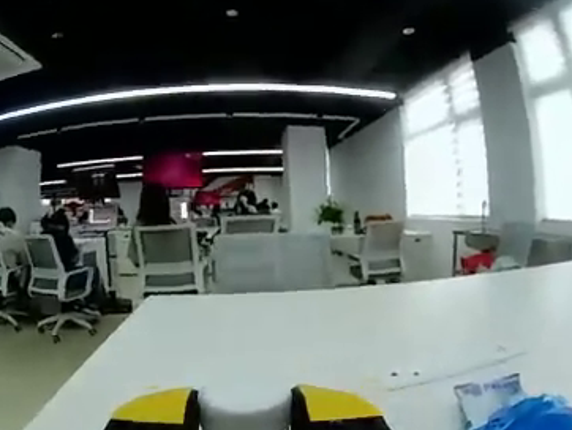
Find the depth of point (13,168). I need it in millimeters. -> About 3782 mm from the camera.
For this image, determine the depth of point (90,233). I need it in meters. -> About 3.269 m from the camera.
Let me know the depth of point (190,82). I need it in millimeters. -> I'd estimate 3849 mm.
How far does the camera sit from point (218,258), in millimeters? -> 1234 mm, roughly.
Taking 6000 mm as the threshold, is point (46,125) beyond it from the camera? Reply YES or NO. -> NO
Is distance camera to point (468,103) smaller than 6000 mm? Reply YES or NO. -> YES
